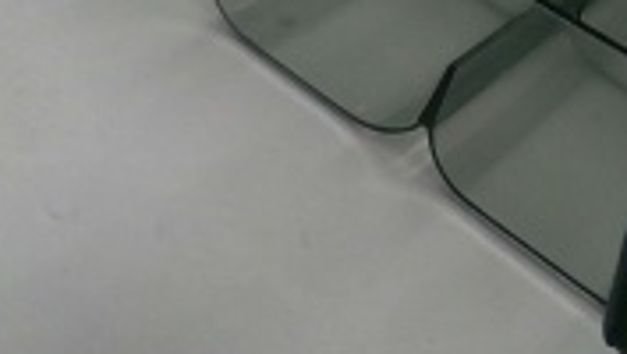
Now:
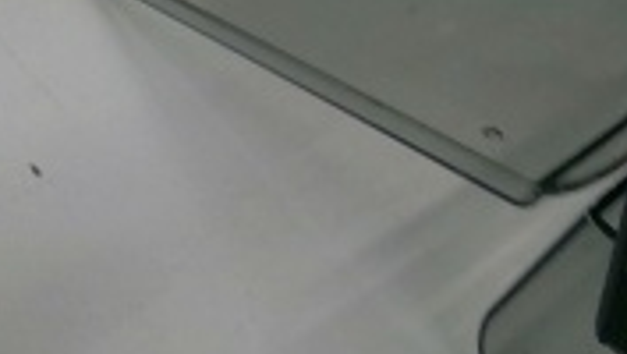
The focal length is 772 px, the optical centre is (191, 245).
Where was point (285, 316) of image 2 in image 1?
out of view
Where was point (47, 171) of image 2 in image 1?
out of view
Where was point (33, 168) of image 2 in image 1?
out of view
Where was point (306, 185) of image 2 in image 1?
out of view
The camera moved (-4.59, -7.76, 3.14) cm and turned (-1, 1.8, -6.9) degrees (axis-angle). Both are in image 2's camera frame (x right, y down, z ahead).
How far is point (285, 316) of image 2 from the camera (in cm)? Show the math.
Match in image 1: out of view, so can't triangulate
Depth by eye ≈ 14.2 cm
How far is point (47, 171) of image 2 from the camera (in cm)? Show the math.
Match in image 1: out of view, so can't triangulate
Depth by eye ≈ 14.9 cm
